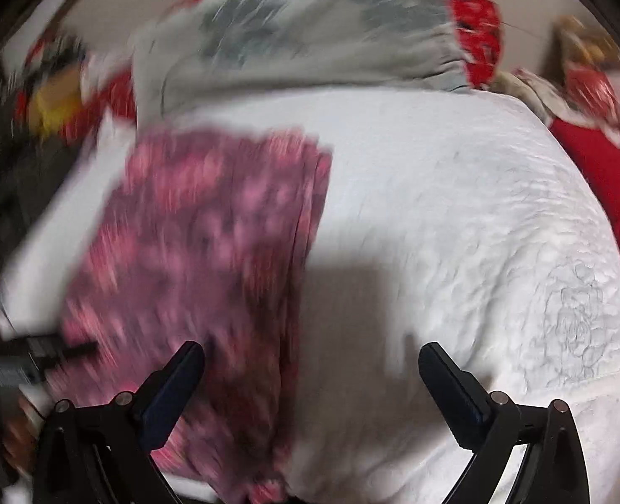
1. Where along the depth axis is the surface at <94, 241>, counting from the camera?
17.4 cm from the camera.
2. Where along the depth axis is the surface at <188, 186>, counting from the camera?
16.9 cm from the camera.
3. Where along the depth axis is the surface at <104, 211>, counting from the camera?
19.1 cm from the camera.
